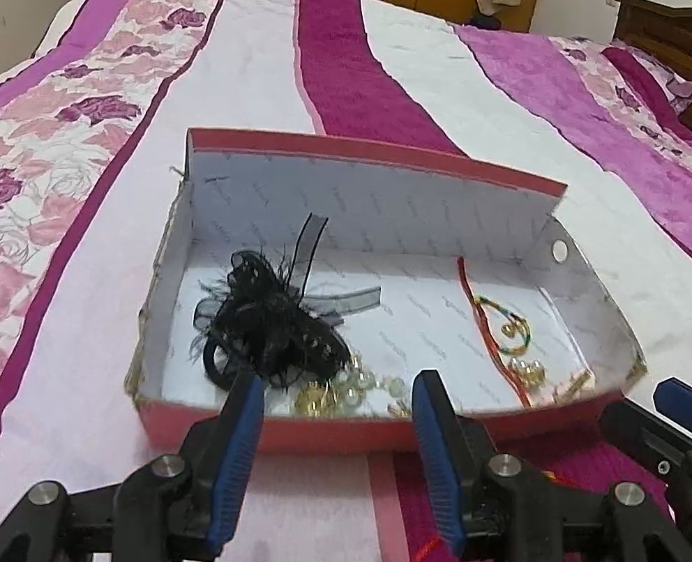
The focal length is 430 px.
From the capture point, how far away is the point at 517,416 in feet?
0.582

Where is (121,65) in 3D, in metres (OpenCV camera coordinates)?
(-0.389, -0.377, 0.607)

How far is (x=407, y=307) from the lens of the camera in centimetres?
27.5

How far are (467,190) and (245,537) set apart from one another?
249 mm

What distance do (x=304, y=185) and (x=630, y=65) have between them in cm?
158.3

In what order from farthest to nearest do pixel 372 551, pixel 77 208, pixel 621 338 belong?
pixel 77 208 → pixel 621 338 → pixel 372 551

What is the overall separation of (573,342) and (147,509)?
294 millimetres

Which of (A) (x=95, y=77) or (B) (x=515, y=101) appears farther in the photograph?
(B) (x=515, y=101)

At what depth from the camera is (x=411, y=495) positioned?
0.593 ft

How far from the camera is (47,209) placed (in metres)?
0.275

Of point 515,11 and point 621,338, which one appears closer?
point 621,338

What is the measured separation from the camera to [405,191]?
0.283 m

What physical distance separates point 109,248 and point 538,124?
0.720 metres

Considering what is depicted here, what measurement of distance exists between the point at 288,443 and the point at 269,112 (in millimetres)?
433

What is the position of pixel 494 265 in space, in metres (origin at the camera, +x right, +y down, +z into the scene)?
(0.120, -0.013, 0.332)

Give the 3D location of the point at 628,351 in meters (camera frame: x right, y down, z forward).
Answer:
(0.177, 0.044, 0.224)

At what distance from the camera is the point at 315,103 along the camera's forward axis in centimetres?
54.5

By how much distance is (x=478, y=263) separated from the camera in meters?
0.328

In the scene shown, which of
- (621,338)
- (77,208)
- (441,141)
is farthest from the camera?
(441,141)

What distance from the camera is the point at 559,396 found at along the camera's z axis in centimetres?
23.8

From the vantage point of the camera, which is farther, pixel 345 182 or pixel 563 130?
pixel 563 130

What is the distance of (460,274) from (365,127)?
26.5 centimetres

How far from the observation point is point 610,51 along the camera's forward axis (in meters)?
1.257
